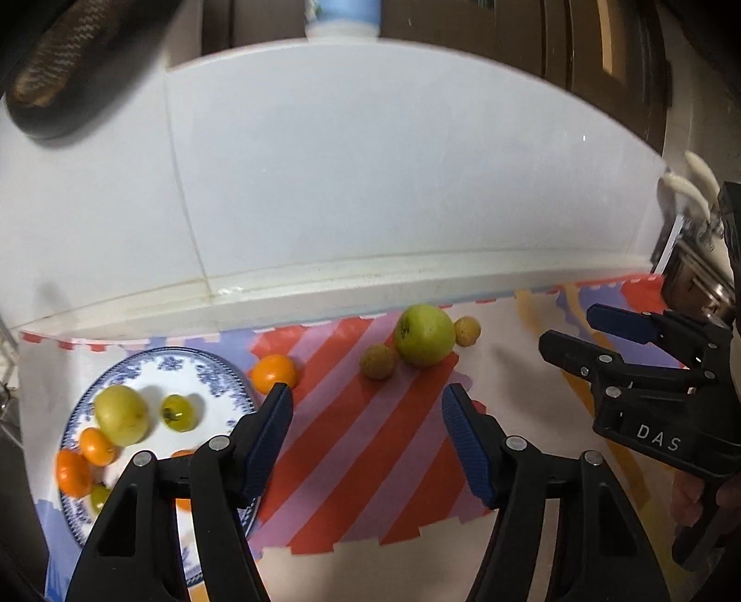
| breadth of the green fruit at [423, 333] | 48 millimeters. |
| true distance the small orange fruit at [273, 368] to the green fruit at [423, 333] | 114 millimeters. |
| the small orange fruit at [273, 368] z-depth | 200 millimeters. |
